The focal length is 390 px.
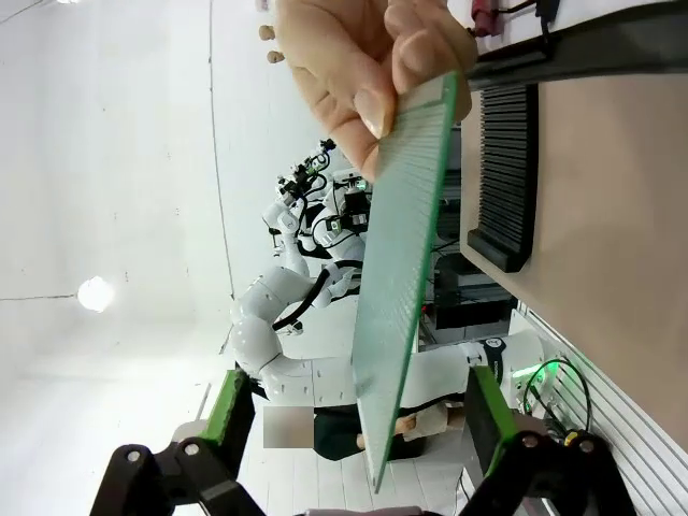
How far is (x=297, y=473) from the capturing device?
2.861 m

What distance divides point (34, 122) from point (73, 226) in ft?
5.261

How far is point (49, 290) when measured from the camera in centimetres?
453.5

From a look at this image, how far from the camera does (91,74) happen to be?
3.763 meters

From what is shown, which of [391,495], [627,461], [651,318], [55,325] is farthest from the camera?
[55,325]

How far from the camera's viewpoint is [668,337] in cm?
30.8

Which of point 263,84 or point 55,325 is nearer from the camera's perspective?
point 263,84

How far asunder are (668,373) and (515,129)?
44.8 centimetres

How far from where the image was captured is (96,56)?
3.693 meters

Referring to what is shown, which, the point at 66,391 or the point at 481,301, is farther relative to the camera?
the point at 66,391

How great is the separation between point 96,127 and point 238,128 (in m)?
1.924

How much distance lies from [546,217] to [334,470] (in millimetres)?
2985

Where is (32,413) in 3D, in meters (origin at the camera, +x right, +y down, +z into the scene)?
(-3.516, 1.655, 3.085)

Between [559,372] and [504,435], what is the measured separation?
0.781m

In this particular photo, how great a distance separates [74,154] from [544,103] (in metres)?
5.384

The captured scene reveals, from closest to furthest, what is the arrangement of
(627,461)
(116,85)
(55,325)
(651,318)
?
1. (651,318)
2. (627,461)
3. (116,85)
4. (55,325)

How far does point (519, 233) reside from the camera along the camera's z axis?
0.605 m

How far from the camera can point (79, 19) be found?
11.282 feet

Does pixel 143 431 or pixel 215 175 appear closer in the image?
pixel 143 431

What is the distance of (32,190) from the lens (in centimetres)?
402.8

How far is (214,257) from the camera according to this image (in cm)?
496.6

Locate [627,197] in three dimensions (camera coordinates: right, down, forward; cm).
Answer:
(33.3, -8.1, 36.8)

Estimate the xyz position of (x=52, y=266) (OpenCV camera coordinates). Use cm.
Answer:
(-423.2, 0.0, 444.6)
